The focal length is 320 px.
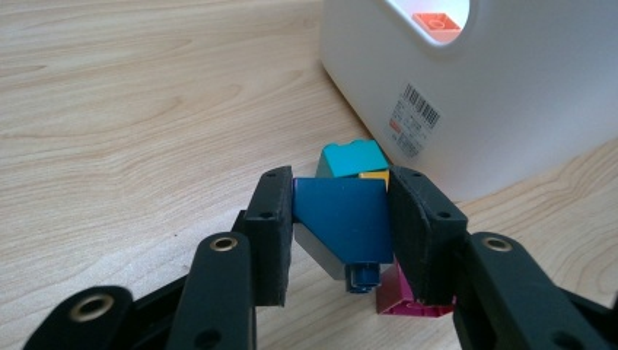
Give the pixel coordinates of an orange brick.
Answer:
[375,175]

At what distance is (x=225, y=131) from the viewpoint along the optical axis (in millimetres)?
204

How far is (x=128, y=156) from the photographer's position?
0.604 ft

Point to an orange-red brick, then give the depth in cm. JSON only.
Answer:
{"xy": [436, 21], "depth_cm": 26.6}

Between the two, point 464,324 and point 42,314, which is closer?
point 464,324

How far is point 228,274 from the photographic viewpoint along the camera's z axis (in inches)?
2.41

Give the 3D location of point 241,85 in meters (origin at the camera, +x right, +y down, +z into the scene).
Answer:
(-0.050, -0.066, 0.230)

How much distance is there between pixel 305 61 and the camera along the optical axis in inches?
10.04

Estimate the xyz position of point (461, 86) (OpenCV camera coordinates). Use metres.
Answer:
(0.063, -0.037, 0.130)

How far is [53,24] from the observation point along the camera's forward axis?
237 millimetres

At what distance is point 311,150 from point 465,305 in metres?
0.146

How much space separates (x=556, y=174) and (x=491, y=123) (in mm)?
141

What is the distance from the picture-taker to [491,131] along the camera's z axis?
133mm

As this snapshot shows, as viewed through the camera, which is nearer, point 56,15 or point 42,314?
point 42,314

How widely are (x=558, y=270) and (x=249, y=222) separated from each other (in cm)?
19.6

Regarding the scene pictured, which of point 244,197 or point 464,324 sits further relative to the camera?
point 244,197

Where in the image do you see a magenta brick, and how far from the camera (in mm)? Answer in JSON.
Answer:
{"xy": [404, 299], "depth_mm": 126}

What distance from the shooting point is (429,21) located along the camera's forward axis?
26.4 centimetres

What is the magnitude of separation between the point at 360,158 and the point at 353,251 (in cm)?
8.0

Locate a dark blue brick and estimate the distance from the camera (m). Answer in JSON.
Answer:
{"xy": [343, 219], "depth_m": 0.104}

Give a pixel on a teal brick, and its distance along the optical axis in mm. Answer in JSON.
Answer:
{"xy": [351, 156], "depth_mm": 167}

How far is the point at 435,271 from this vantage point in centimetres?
7.7
